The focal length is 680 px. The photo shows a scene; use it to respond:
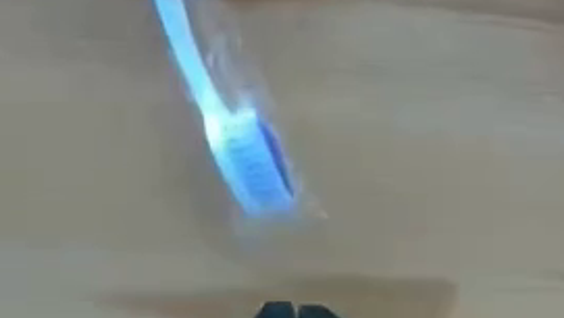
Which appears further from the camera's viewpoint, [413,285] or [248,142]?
[413,285]

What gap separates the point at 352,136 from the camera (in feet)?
0.68

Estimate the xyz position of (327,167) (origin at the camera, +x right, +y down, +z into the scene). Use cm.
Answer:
(1.3, 0.3, 20.7)

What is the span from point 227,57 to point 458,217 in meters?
0.09

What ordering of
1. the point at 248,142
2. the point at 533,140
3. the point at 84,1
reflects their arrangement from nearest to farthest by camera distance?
the point at 84,1
the point at 248,142
the point at 533,140

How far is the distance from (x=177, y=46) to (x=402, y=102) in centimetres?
6.9

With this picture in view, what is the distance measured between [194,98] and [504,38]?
9.3 cm

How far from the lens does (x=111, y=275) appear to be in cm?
20.2

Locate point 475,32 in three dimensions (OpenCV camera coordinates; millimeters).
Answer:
(56, -37, 205)

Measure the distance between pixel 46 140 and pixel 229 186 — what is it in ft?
0.18

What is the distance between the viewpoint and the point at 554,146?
0.729 feet

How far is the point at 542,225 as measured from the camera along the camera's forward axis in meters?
0.23

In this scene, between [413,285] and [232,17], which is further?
[413,285]

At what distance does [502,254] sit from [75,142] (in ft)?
0.47

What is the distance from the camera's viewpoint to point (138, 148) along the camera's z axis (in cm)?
19.2

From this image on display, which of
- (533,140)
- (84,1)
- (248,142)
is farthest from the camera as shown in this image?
(533,140)

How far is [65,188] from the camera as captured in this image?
191 mm

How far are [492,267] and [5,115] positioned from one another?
0.16 m

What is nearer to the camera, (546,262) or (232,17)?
(232,17)

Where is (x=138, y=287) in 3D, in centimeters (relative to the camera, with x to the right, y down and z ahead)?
(-4.5, 4.0, 20.5)

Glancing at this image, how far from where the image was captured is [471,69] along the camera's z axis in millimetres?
208

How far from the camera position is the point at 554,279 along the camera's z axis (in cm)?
23.8

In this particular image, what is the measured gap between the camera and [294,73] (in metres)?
0.20
